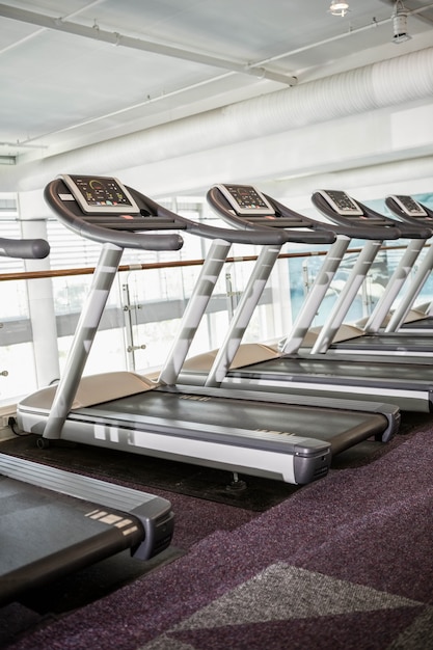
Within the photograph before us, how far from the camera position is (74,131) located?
10.3 metres

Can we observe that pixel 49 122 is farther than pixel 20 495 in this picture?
Yes

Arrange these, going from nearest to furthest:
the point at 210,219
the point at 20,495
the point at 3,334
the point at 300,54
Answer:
the point at 20,495 → the point at 3,334 → the point at 300,54 → the point at 210,219

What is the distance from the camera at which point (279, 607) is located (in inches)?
79.6

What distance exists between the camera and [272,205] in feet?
15.1

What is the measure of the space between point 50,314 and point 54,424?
1170mm

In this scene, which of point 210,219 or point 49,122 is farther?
point 210,219

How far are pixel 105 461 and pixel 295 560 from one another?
156 centimetres

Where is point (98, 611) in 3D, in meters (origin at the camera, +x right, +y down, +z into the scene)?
(-0.36, 0.87, 2.06)

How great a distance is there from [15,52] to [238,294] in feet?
10.4

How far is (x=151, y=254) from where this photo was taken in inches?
496

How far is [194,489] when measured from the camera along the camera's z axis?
3.12 meters

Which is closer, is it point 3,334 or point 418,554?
point 418,554

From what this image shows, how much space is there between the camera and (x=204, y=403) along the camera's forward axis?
3863 mm

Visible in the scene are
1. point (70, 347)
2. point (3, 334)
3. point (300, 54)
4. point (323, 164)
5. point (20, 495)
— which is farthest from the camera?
point (323, 164)

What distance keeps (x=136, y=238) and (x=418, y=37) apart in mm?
5005

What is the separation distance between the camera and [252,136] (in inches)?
309

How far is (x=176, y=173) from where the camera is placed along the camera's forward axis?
413 inches

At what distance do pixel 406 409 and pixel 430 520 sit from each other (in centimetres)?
135

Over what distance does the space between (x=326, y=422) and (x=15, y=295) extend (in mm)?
2318

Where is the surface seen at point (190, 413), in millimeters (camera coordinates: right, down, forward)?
(-139, 474, 3602)

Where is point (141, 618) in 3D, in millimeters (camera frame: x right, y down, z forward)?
(-222, 873, 2008)

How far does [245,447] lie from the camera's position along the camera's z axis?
2990 millimetres
